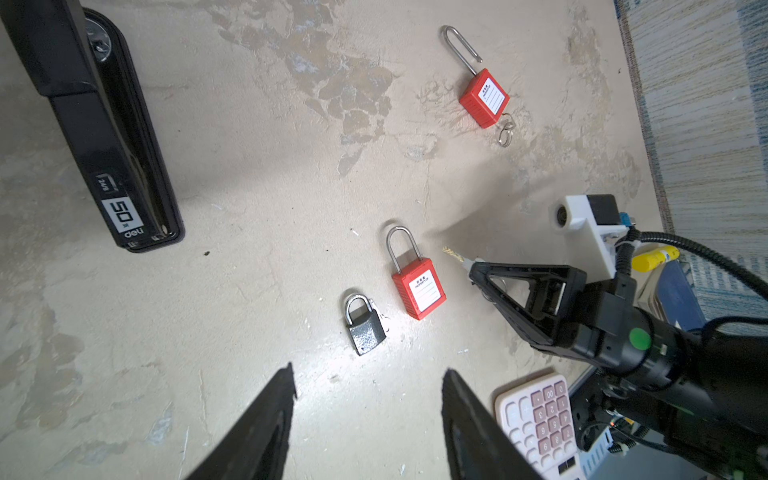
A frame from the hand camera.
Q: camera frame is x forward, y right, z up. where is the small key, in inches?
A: (11.7, 3.7, -0.9)
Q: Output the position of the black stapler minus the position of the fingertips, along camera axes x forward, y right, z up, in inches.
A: (2.5, -5.9, 3.4)
